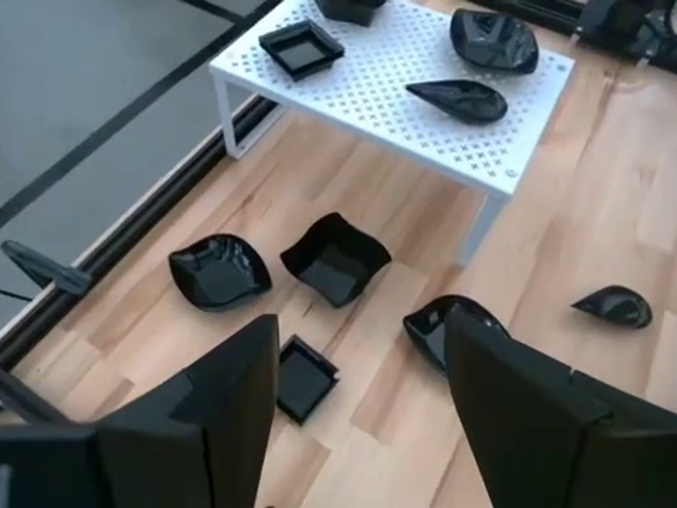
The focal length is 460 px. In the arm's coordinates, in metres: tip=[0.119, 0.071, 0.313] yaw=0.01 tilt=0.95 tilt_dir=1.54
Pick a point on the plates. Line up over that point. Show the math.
Plates: at (332, 260)
Going straight down, the gripper lands at: (319, 501)
Offset right in the picture ~ 0.011 m
Offset up in the picture ~ 0.220 m
Picture right, in the arm's axes = (cos(yaw), sin(yaw)) = (cos(0.01), sin(0.01)) = (1.000, 0.010)
Picture up, in the arm's axes = (-sin(yaw), cos(yaw)) = (-0.010, 1.000)
Move = offset right * picture right + offset up * picture up = 0.011 * (1.000, 0.010) + 0.220 * (-0.010, 1.000) = (0.009, 0.220) m
Goal = tip + move = (0.119, 0.071) + (0.009, 0.220) = (0.128, 0.291) m
Distance to move = sqrt(0.009**2 + 0.220**2) = 0.220 m
Lined up before the move (within 0.02 m)? 0.220 >= 0.02, so no
